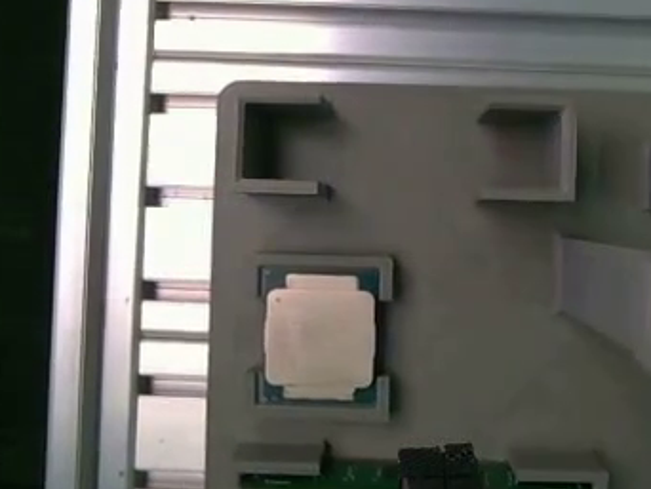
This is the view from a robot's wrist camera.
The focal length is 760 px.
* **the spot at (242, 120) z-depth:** 27.8 centimeters
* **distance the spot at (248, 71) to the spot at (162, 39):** 4.0 centimeters
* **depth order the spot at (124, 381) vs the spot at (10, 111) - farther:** The spot at (10, 111)
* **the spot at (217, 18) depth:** 32.4 centimeters
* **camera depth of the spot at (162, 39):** 32.6 centimeters
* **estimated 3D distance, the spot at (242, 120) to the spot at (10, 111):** 105.2 centimeters
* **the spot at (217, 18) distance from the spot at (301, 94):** 7.4 centimeters
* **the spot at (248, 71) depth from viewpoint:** 32.4 centimeters
